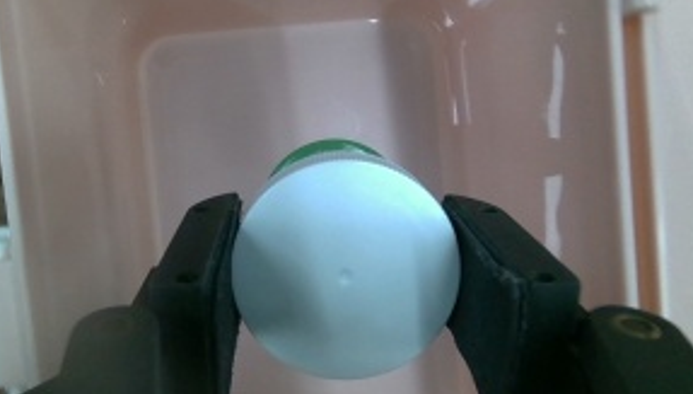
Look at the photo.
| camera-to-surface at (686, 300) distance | 179 millimetres |
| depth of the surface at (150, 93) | 242 millimetres |
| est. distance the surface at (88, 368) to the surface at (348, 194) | 46 millimetres |
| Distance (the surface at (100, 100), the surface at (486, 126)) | 158 millimetres |
